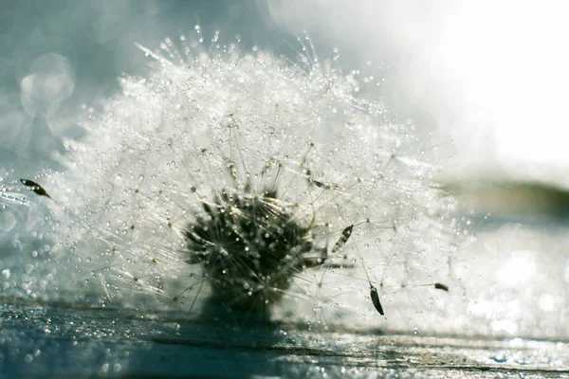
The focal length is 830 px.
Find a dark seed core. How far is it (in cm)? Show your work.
Pixel: (248, 246)
Edges: (186, 225), (321, 263)
Span in the image = √((321 - 186)² + (263 - 225)²) = 140 px
Actual span ≈ 1.4 cm
Distance = focal length × actual span / span in the image = 830 × 1.4 / 140 = 8.3 cm
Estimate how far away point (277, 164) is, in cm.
8.7
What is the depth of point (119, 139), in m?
0.095
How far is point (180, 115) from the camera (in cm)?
9.3
